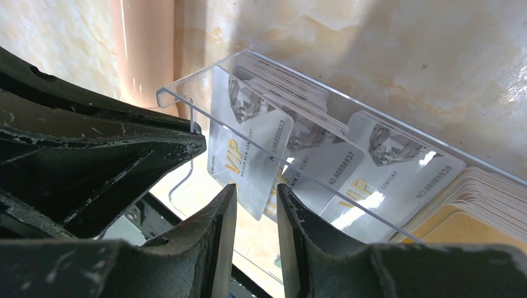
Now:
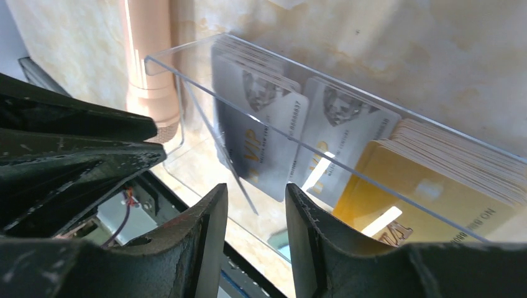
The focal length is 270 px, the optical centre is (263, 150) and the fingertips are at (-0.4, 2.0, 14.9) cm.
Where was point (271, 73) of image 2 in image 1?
[315, 111]
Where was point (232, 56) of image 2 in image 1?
[263, 83]
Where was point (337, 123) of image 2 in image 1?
[383, 163]
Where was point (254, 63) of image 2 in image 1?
[292, 95]
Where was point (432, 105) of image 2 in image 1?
[503, 154]
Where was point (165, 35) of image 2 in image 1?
[169, 45]
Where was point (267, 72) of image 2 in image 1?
[310, 109]
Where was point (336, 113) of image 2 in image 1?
[384, 153]
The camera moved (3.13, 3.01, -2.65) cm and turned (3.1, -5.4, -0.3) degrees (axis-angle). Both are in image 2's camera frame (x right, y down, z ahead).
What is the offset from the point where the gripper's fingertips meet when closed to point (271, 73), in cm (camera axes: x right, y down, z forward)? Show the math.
In image 1: (315, 111)
Lens distortion: small
Corrected for the turn = (315, 111) rotated by (-3.1, 5.4, 0.3) degrees = (342, 125)
Parallax in x = 342 - 271 = 71 px
Pixels from centre = 342 - 263 = 79 px
Depth = (focal length · move right - pixels from centre · move ahead) / parallax = (270 · 3.13 - 79 · (-2.65)) / 71 = (845.1 - (-209.35)) / 71 = 1054.45 / 71 = 14.9 cm
Right of the camera = (x - centre x) · depth / focal length = (271 - 263) · 14.9 / 270 = 0.4 cm
Down from the camera = (y - centre y) · depth / focal length = (73 - 150) · 14.9 / 270 = -4.2 cm
From the fingertips = (right, down, depth) - fingertips = (0.4, -4.2, 14.9) - (-0.4, 2.0, 14.9) = (0.8, -6.2, 0.0) cm
Between the fingers? no
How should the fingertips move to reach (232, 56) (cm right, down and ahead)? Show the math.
In image 1: (263, 83)
Lens distortion: small
Corrected for the turn = (263, 83) rotated by (-3.1, 5.4, 0.3) degrees = (289, 98)
Parallax in x = 289 - 232 = 57 px
Pixels from centre = 289 - 263 = 26 px
Depth = (focal length · move right - pixels from centre · move ahead) / parallax = (270 · 3.13 - 26 · (-2.65)) / 57 = (845.1 - (-68.9)) / 57 = 914 / 57 = 16.0 cm
Right of the camera = (x - centre x) · depth / focal length = (232 - 263) · 16.0 / 270 = -1.8 cm
Down from the camera = (y - centre y) · depth / focal length = (56 - 150) · 16.0 / 270 = -5.6 cm
From the fingertips = (right, down, depth) - fingertips = (-1.8, -5.6, 16.0) - (-0.4, 2.0, 14.9) = (-1.4, -7.6, 1.1) cm
Between the fingers? no
